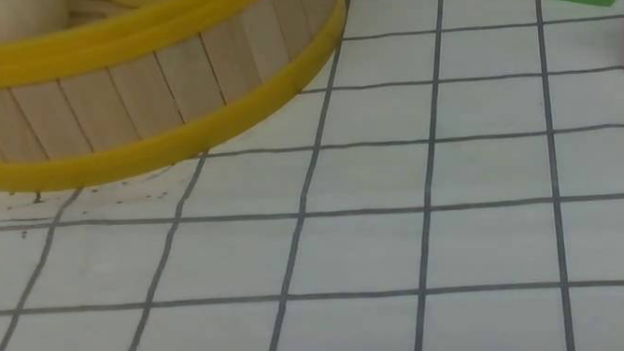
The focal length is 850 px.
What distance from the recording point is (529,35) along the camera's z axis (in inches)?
15.04

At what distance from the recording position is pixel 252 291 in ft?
1.016

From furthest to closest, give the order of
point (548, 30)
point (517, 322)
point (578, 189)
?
point (548, 30) > point (578, 189) > point (517, 322)

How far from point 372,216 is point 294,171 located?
4.6cm

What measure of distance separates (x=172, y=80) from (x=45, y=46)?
46 mm

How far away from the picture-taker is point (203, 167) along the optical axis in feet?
1.207

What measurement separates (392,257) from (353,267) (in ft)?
0.048

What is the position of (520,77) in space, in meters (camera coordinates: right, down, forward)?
(0.090, -0.043, 0.361)

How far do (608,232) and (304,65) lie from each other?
0.533 ft

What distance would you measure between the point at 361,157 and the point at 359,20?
10.4 centimetres

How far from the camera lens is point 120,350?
1.002 ft

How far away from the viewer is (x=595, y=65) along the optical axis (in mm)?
356

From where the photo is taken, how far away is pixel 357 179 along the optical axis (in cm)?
33.9

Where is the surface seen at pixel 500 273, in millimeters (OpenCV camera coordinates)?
(64, 34, 286)

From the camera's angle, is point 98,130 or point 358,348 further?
point 98,130

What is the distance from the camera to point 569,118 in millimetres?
335

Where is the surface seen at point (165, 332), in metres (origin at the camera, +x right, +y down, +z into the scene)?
(-0.050, 0.055, 0.306)

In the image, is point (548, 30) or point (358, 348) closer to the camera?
point (358, 348)

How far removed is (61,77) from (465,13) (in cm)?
18.7

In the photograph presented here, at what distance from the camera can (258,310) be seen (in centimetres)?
30.2

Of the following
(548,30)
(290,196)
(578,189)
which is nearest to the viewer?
(578,189)

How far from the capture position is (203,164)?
0.370 m

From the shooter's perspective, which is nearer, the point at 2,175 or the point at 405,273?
the point at 405,273
